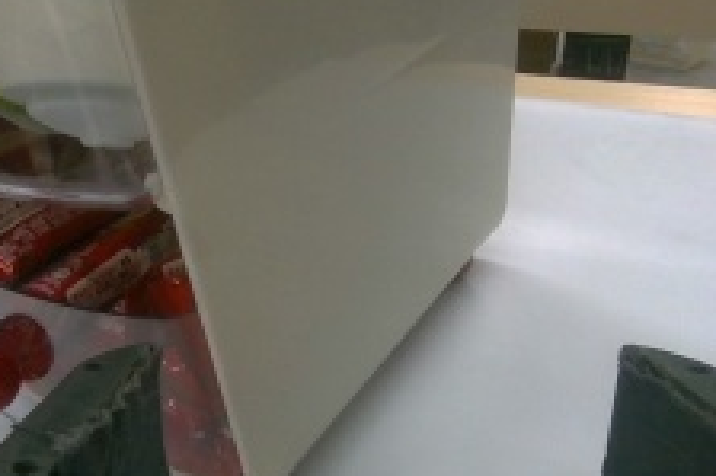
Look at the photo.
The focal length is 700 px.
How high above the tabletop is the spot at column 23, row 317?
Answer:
Its height is 64 mm.
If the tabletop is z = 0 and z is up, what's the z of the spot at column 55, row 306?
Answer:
It's 68 mm up.
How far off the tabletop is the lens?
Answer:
The camera is at 158 mm.
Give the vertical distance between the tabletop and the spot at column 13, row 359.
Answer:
Its height is 58 mm.
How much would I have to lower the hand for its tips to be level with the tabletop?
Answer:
I'd estimate 81 mm.
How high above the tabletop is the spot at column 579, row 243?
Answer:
It's 0 mm up.
